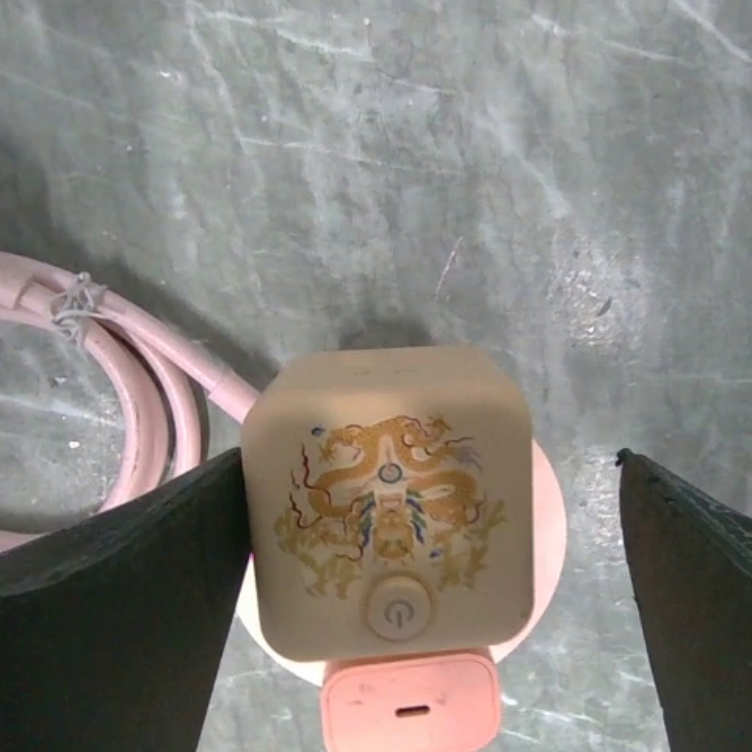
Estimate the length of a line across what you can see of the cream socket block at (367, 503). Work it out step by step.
Real span ≈ 5.4 cm
Edges: (249, 514), (532, 488)
Span in the image = √((532 − 249)² + (514 − 488)²) = 284 px
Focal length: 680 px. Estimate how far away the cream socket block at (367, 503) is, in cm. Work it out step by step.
Distance = focal length × real span ÷ span in the image = 680 × 5.4 ÷ 284 = 12.9 cm
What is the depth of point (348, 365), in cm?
15.1
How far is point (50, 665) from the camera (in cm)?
7.4
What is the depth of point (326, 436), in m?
0.127
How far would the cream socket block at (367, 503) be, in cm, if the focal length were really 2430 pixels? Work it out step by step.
Distance = focal length × real span ÷ span in the image = 2430 × 5.4 ÷ 284 = 46.2 cm
